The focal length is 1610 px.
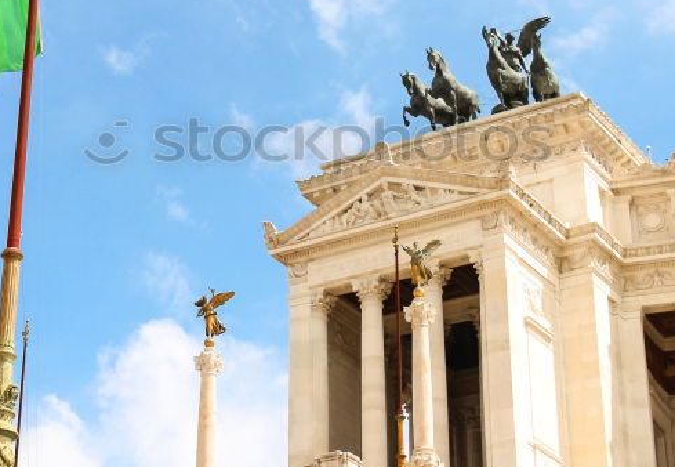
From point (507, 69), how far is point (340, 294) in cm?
1273

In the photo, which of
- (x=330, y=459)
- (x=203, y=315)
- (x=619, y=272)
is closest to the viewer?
(x=330, y=459)

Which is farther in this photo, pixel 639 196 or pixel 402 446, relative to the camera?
pixel 639 196

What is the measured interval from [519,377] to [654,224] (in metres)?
11.6

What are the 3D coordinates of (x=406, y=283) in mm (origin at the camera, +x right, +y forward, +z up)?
(2293, 53855, -1669)

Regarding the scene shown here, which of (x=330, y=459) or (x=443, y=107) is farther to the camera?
(x=443, y=107)

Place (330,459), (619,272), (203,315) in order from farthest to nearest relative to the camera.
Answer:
(619,272) > (203,315) > (330,459)

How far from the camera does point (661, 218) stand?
192 feet

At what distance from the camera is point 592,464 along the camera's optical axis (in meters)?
51.4

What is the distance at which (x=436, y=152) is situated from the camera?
59819mm

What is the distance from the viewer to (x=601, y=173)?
58.2 metres

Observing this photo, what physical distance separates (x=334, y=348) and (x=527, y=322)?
7.53 metres

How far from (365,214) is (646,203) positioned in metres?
11.3

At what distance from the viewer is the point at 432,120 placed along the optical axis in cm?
6247

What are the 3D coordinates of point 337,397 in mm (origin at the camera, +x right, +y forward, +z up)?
(-2, 55318, -5557)

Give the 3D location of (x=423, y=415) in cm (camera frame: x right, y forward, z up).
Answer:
(228, 4335, -483)

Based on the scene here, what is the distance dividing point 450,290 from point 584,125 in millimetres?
7616

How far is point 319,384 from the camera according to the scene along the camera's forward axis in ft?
175

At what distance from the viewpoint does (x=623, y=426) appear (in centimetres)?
5344

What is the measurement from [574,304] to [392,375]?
22.8 ft

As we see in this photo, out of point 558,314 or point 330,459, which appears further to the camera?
point 558,314

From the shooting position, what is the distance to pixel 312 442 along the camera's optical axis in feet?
172

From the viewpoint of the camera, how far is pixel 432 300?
52.3 metres
